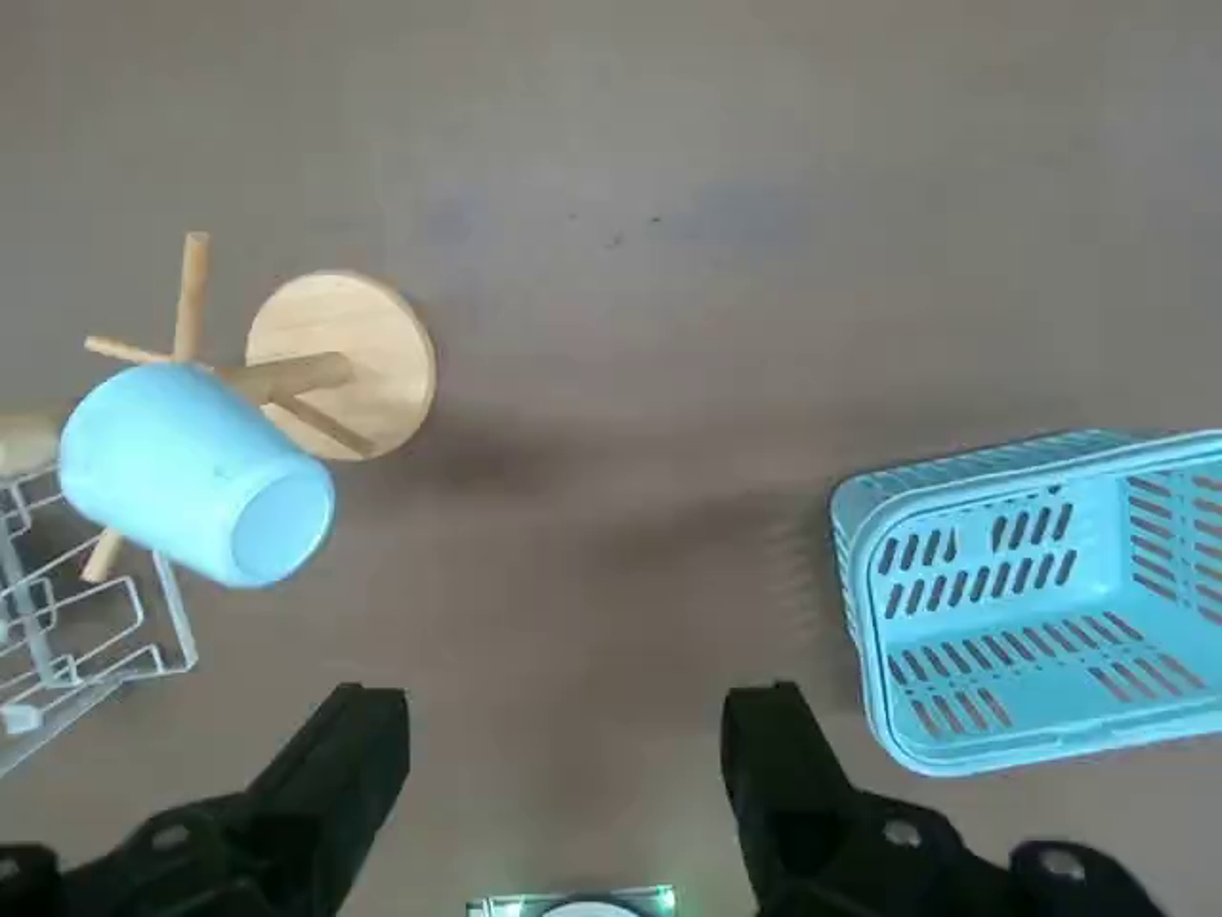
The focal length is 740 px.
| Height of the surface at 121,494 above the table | 33 centimeters |
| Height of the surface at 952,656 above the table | 4 centimeters |
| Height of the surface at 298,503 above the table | 31 centimeters |
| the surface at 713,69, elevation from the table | 0 centimeters |
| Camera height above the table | 59 centimeters |
